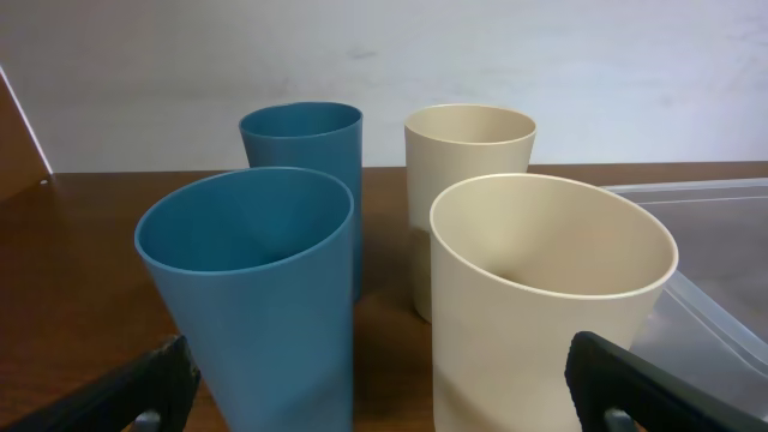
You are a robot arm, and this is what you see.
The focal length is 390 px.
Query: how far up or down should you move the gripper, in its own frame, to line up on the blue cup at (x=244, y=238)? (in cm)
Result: 3.0 down
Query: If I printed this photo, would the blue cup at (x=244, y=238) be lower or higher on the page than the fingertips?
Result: higher
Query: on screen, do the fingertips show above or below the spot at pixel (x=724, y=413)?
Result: above
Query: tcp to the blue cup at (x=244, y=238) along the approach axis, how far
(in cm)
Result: 11.1
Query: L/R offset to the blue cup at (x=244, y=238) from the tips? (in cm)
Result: 7.5 left
